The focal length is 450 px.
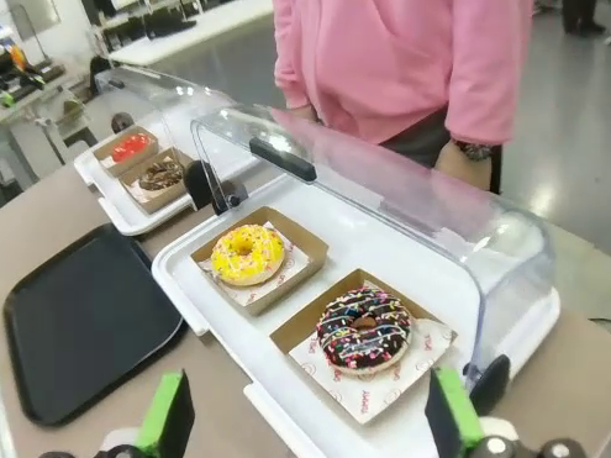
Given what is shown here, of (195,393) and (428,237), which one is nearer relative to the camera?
(428,237)

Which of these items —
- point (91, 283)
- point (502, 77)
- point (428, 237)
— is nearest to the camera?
point (428, 237)

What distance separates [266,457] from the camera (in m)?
0.386

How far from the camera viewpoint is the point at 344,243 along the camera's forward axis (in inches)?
22.16

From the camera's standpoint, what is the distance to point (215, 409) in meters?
0.446

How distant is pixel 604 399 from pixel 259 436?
0.324 metres

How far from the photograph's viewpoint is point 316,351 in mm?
447

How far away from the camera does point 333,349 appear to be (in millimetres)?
413

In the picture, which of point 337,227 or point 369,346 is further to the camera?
point 337,227

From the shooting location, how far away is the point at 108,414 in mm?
462

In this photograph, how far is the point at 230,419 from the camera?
1.413 ft

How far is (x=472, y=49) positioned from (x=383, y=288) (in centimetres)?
28.7

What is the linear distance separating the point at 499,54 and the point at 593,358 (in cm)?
33.4

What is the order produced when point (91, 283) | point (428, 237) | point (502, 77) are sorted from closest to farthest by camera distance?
point (428, 237) → point (502, 77) → point (91, 283)

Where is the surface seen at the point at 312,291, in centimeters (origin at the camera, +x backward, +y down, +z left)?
(-51.4, 7.2, -0.9)

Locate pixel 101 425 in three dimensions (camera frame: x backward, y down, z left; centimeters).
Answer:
(-45.1, 22.7, 23.5)

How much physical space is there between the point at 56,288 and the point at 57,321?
9.0cm

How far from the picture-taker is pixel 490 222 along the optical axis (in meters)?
0.297

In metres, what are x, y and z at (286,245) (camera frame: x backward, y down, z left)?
(-0.569, 0.020, 0.023)

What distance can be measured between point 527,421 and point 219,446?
29.4 cm

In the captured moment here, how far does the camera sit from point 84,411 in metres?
0.472

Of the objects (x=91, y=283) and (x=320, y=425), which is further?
(x=91, y=283)

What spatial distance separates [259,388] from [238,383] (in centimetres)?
5.0
